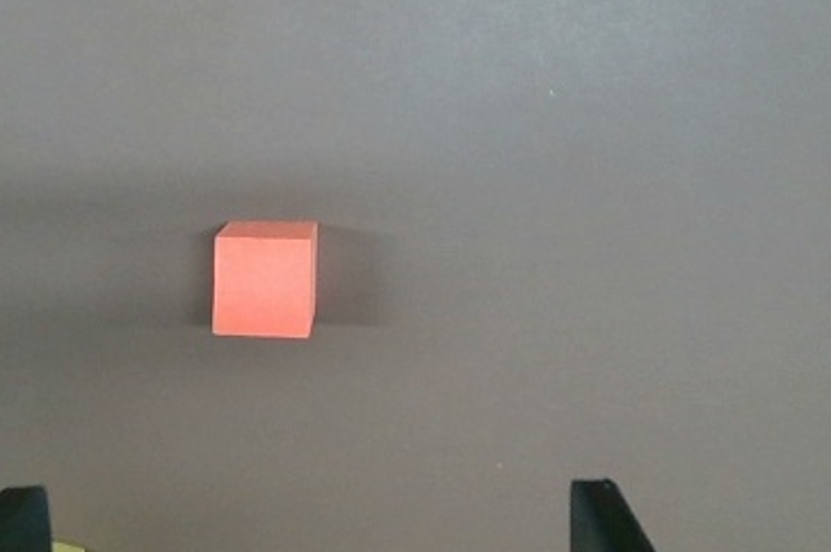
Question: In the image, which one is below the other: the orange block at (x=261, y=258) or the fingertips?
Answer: the fingertips

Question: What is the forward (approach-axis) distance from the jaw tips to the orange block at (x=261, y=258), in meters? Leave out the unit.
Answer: 0.37

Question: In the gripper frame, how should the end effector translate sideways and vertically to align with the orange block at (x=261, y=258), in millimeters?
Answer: 52 to the left; 36 down

